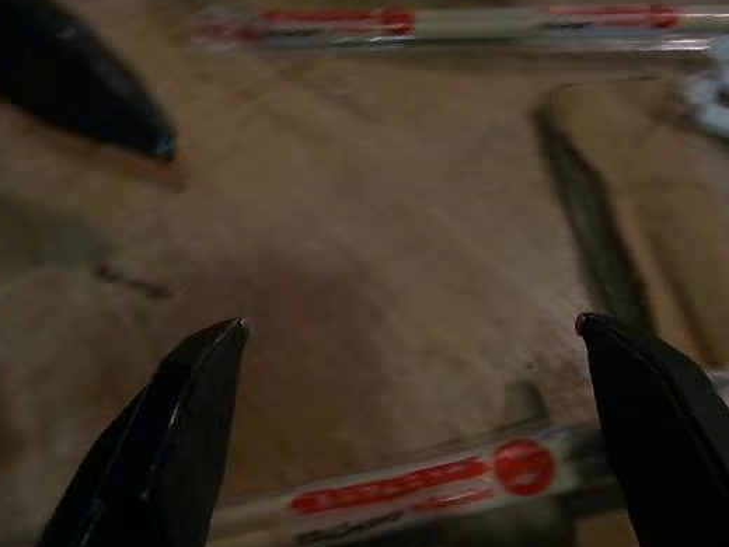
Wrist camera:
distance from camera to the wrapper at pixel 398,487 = 0.10 m
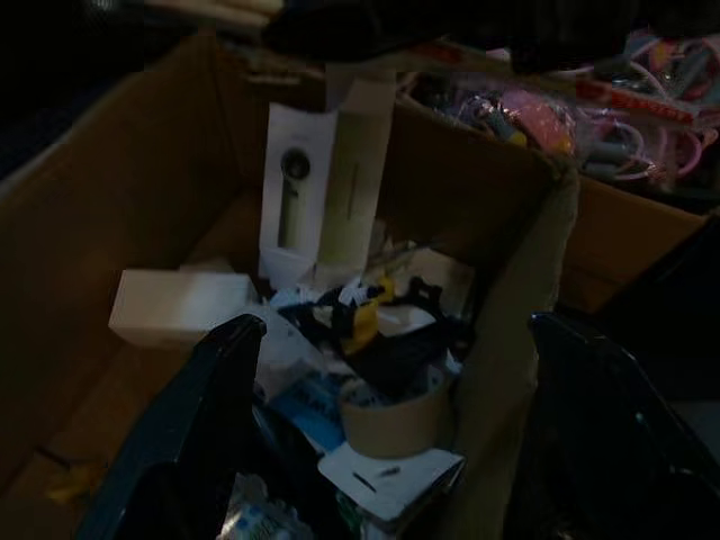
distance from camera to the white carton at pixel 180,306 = 0.32 m
